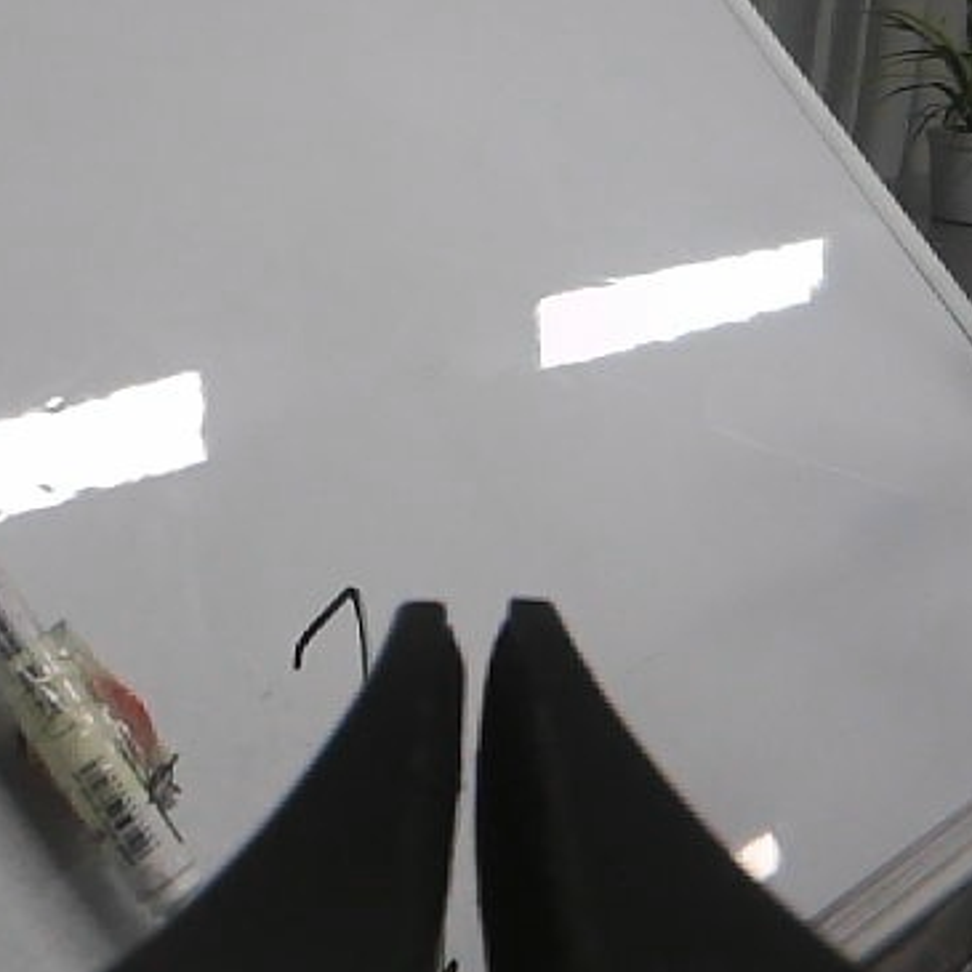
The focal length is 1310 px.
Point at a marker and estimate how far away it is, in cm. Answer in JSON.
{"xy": [89, 733], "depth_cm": 29.7}
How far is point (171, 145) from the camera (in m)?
0.429
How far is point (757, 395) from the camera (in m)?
0.524
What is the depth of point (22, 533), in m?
0.333
